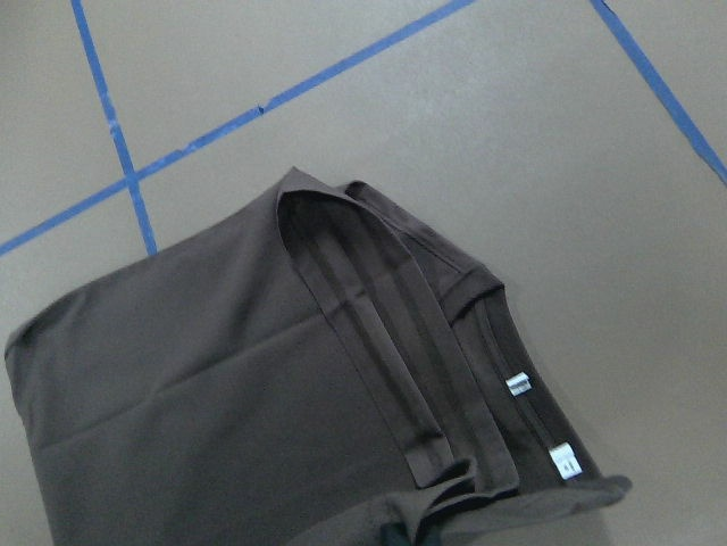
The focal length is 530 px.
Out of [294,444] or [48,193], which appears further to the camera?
[48,193]

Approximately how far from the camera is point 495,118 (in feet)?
1.282

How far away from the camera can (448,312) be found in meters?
0.364

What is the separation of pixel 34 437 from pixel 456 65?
0.441 m

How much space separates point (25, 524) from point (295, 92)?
39.7cm

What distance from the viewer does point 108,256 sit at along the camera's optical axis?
43.8 centimetres

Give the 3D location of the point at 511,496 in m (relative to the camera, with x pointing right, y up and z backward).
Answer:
(0.090, -0.138, -0.322)

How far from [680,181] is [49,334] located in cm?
48.6

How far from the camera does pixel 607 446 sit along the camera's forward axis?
324mm

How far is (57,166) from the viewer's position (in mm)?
473

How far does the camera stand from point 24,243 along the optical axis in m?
0.461

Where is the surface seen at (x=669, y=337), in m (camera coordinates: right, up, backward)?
(0.192, -0.042, -0.331)

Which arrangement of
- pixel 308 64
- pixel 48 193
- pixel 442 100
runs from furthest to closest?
pixel 48 193
pixel 308 64
pixel 442 100

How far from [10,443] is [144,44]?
361 mm

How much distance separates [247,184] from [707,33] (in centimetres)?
35.6

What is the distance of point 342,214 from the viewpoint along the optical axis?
0.396m

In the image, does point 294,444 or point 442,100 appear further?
point 442,100

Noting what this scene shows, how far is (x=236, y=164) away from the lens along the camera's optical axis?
431 mm

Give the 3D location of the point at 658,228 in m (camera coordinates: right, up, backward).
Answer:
(0.194, 0.029, -0.348)

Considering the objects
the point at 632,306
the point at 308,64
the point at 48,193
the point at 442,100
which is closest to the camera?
the point at 632,306

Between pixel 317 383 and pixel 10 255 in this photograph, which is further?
pixel 10 255

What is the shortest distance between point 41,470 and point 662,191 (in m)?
0.498

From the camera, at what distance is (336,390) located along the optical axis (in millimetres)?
369
